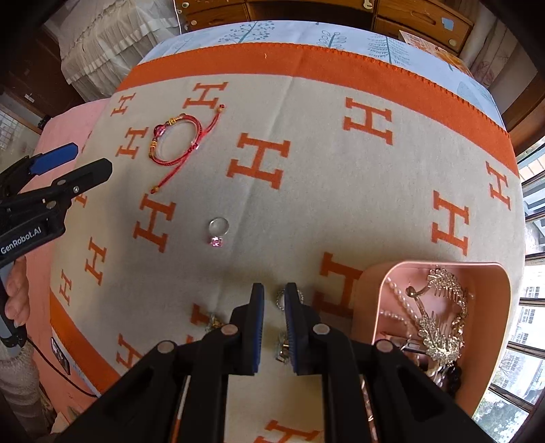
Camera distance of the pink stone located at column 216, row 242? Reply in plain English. Its depth is about 15.3 cm.
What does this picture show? A black gripper reaches over a patterned cloth with small pieces of jewelry on it and a container of more jewelry, while another gripper is held at the left.
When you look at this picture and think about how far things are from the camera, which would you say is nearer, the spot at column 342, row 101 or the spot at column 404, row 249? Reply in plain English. The spot at column 404, row 249 sits closer.
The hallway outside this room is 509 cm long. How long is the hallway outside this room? 509 cm
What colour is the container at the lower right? Pink
